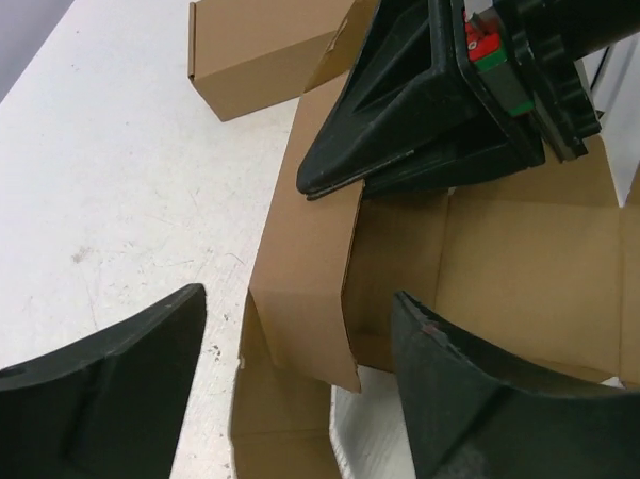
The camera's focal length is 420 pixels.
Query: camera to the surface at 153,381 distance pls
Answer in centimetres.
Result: Approx. 10.3 centimetres.
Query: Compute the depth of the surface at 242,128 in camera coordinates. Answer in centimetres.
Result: Approx. 37.3 centimetres.
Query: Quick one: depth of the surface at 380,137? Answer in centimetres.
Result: Approx. 14.8 centimetres.
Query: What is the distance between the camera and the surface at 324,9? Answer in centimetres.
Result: Approx. 32.3 centimetres.
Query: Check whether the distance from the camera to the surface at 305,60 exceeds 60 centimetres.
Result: No.
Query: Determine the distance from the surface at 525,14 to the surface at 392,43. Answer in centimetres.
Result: Approx. 5.2 centimetres.
